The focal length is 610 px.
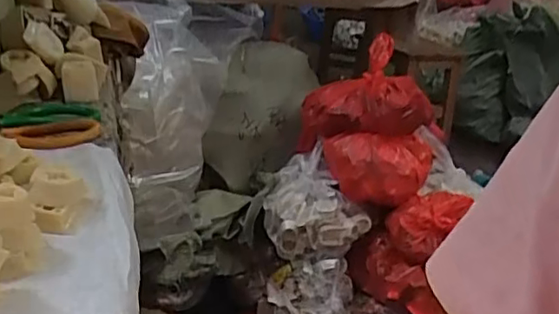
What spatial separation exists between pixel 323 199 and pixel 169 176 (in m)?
0.312

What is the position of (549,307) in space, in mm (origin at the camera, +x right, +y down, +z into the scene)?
(118, 66, 268)

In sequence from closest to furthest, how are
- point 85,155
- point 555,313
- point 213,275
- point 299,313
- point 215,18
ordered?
point 555,313, point 85,155, point 299,313, point 213,275, point 215,18

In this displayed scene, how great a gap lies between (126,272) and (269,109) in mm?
1079

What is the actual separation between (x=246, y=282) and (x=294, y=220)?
0.194 m

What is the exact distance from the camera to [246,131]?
56.58 inches

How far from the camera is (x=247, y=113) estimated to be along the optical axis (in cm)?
144.9

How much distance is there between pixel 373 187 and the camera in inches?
49.49

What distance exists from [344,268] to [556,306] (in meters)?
1.024

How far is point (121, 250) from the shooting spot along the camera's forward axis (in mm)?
450

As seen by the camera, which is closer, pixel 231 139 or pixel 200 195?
pixel 200 195

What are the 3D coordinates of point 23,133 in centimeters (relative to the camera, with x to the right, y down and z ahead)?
(-25.2, -2.3, 60.1)

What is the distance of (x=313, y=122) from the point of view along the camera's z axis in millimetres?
1364

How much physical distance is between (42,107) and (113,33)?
27.3 cm

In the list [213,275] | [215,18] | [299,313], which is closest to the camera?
[299,313]

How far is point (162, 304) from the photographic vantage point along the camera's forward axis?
1.286m

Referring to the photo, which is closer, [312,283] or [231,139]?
[312,283]

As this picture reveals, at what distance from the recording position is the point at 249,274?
1317 mm

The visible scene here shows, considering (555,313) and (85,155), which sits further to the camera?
(85,155)

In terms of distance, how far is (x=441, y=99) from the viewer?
2.238 meters

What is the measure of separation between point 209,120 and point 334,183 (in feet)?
0.991

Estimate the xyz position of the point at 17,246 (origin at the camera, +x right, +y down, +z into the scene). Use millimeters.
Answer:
(-176, 60, 410)

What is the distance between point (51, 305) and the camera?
384 mm
